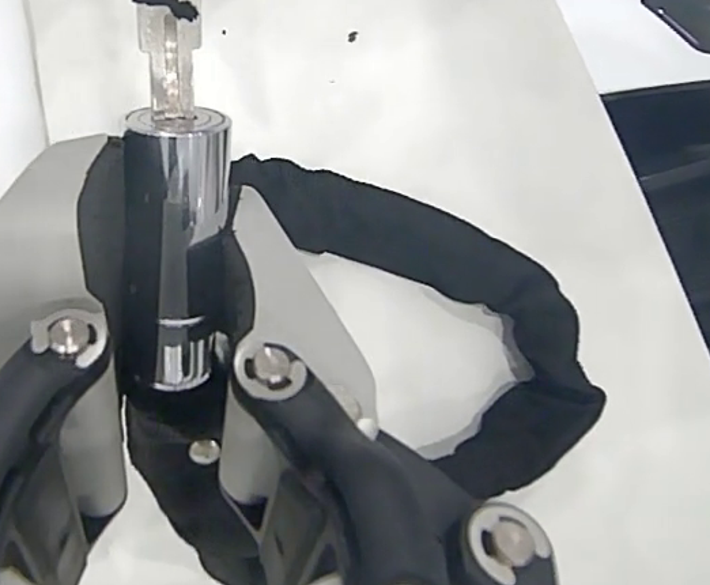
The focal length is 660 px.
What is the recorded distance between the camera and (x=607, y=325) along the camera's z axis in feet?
1.058

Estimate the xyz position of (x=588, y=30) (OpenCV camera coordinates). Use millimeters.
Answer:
(236, -266, 707)

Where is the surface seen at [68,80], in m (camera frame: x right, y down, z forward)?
(-0.117, -0.088, 0.248)

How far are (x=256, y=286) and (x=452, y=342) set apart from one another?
200 millimetres

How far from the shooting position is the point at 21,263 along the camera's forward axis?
0.255 feet

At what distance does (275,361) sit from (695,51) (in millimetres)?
790

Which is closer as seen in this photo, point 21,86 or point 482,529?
point 482,529

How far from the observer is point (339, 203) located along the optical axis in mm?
266

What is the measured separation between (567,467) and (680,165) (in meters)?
0.544

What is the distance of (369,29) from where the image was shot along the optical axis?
12.39 inches

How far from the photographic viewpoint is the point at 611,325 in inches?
12.74

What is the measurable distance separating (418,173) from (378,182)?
21 millimetres

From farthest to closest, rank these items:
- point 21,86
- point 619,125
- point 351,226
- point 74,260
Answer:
point 619,125
point 351,226
point 21,86
point 74,260

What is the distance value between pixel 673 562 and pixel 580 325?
0.097 m

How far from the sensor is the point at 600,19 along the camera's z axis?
2.379 ft

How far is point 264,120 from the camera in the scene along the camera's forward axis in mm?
280

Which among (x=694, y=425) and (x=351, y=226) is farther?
(x=694, y=425)

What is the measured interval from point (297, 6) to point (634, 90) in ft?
1.592

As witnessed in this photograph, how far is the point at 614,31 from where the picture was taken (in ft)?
2.361

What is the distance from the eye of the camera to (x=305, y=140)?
0.935 feet

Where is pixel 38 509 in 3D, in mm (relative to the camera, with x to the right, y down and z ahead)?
(-36, 26, 73)

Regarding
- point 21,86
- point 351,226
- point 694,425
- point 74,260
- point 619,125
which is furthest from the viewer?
point 619,125
